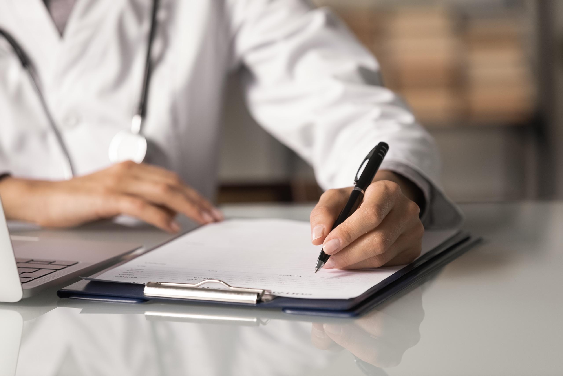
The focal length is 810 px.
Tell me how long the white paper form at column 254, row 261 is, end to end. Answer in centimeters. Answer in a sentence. The length of the white paper form at column 254, row 261 is about 28.2 cm.
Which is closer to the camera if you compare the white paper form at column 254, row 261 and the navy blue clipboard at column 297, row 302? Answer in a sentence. Of the navy blue clipboard at column 297, row 302 and the white paper form at column 254, row 261, the one nearer the lens is the navy blue clipboard.
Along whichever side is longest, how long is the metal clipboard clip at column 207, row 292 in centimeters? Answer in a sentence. The actual length of the metal clipboard clip at column 207, row 292 is close to 9.0 cm.
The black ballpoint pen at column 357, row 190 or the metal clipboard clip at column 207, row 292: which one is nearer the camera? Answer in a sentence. Of the black ballpoint pen at column 357, row 190 and the metal clipboard clip at column 207, row 292, the one in front from the camera's view is the metal clipboard clip.
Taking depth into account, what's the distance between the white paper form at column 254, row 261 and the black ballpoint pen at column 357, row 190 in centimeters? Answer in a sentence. The distance from the white paper form at column 254, row 261 to the black ballpoint pen at column 357, row 190 is 10.0 cm.
